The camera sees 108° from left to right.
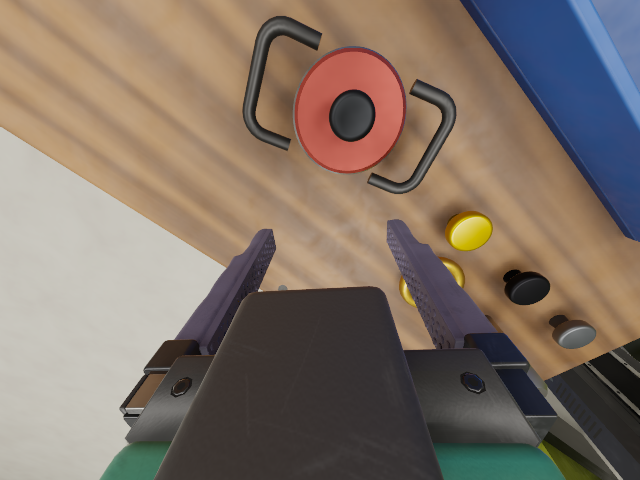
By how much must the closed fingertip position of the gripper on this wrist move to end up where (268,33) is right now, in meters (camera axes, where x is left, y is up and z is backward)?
(0.041, 0.131, 0.017)

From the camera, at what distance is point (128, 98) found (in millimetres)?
214

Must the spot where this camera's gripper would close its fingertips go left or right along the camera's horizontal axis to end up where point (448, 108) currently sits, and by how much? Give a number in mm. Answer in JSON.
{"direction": "right", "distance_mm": 85}

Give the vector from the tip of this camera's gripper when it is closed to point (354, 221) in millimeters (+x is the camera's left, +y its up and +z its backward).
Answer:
(-32, 17, -92)

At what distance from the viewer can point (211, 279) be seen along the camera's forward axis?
4.233 feet

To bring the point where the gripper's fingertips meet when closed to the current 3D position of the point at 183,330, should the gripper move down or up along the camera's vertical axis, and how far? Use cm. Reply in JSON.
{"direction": "down", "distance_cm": 3.7}

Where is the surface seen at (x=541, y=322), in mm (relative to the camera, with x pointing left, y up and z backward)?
(-302, -112, -316)

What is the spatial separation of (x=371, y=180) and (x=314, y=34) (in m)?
0.106

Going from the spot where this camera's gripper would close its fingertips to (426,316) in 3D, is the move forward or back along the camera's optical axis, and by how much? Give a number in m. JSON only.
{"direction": "back", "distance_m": 0.074}

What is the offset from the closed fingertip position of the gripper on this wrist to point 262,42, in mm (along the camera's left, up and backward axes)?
(45, 127, 15)

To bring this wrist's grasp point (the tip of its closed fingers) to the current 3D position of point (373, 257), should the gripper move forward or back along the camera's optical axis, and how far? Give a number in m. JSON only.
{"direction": "forward", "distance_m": 0.112}

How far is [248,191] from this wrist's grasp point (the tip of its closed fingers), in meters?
0.126

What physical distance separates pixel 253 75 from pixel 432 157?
0.475ft

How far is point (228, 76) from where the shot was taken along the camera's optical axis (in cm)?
20.3

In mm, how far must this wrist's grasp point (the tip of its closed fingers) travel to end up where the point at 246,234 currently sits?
140

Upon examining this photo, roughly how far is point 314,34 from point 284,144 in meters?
0.072

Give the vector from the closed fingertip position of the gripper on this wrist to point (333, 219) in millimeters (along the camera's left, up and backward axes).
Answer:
(-8, 19, -92)

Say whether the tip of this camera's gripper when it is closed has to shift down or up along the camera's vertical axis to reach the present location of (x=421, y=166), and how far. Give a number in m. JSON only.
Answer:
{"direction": "up", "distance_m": 0.055}

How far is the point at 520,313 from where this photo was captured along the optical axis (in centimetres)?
31.1

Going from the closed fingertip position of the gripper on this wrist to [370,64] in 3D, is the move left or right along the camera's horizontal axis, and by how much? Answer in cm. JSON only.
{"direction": "right", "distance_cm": 2.4}
